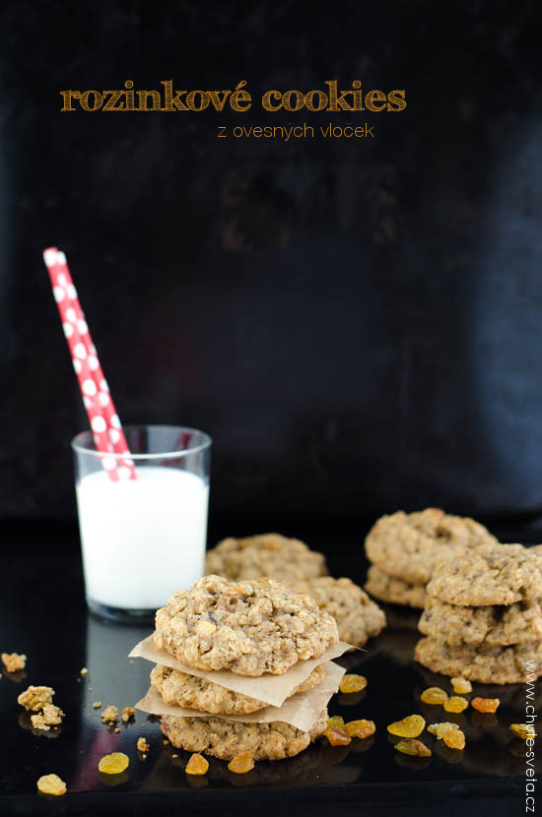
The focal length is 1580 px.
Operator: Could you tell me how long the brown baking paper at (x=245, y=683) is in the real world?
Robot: It measures roughly 9.9 centimeters.
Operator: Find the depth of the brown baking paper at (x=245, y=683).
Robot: It's about 69.6 centimeters away.
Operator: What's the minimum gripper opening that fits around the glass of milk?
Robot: Around 7.2 centimeters across.
